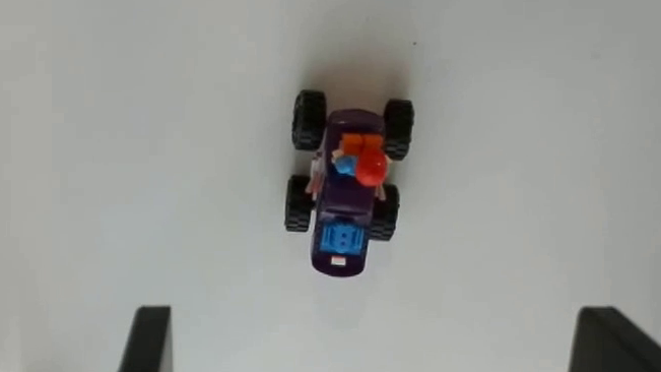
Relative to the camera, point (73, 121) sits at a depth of 35.7 centimeters.
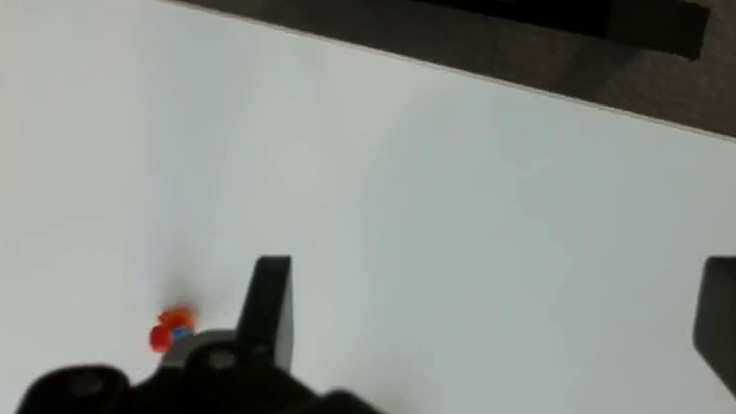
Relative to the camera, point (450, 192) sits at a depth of 40.1 centimeters.
